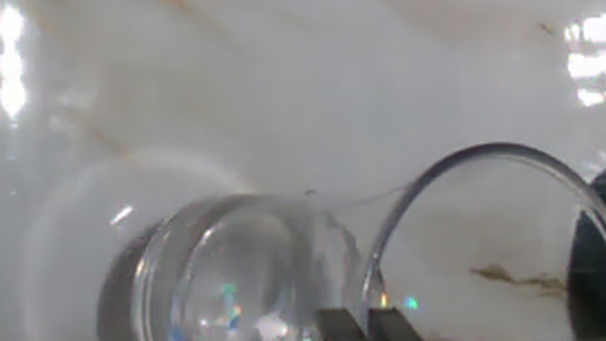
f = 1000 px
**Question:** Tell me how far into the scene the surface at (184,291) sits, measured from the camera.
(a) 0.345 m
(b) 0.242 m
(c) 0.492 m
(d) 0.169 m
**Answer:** a

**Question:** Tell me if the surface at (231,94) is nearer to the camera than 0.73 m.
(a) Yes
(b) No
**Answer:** a

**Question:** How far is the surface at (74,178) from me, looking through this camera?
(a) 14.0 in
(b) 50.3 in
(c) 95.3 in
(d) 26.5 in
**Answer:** a

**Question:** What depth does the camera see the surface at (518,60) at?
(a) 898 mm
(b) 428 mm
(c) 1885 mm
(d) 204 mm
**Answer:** b

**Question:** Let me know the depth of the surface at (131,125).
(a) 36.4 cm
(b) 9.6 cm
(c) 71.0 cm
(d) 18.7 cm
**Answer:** a

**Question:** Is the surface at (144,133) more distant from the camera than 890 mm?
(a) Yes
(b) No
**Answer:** b

